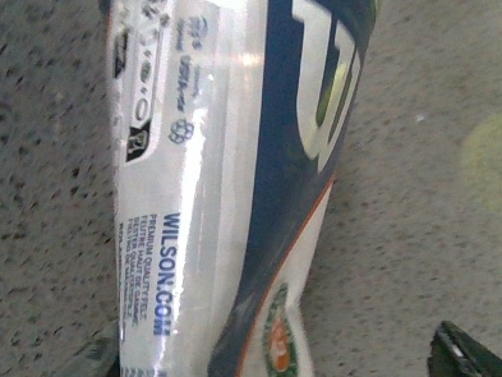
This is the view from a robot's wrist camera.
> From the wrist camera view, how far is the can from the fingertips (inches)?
approx. 2.4 inches
